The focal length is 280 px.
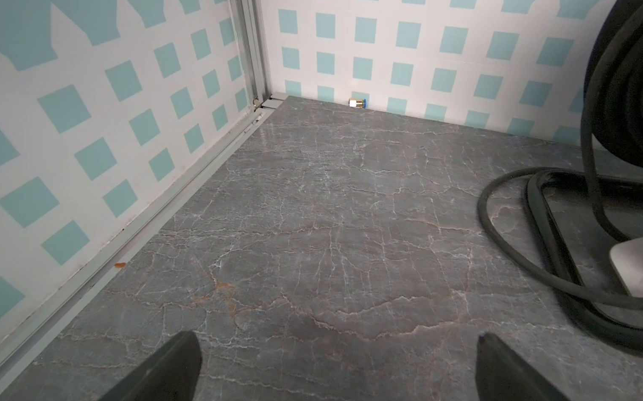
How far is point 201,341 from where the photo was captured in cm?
19.4

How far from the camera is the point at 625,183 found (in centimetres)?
27.3

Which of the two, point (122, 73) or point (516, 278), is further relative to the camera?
point (122, 73)

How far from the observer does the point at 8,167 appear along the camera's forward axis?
0.217 meters

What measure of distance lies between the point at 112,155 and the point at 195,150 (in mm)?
114

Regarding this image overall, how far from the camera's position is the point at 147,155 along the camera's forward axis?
1.065 feet

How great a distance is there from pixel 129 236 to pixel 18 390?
0.146 m

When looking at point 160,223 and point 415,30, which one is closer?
point 160,223

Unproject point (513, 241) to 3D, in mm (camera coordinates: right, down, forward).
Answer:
(170, 34, 244)

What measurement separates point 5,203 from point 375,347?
284 millimetres

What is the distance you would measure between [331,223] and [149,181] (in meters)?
0.222

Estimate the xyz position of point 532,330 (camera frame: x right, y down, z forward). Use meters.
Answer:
(0.147, 0.084, 0.193)

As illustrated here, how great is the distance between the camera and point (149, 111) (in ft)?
1.034

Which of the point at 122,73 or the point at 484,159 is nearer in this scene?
the point at 122,73

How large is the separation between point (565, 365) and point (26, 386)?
0.330 meters

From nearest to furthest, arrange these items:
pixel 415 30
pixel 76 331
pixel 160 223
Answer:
pixel 76 331, pixel 160 223, pixel 415 30

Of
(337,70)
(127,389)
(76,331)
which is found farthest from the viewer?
(337,70)

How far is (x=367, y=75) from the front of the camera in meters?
0.422

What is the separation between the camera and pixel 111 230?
303 mm

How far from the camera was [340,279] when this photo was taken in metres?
0.222

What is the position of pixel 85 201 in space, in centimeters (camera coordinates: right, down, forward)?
(-21.7, 0.0, 27.4)

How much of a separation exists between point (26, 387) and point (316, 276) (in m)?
0.181

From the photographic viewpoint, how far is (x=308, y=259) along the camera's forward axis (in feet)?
0.773
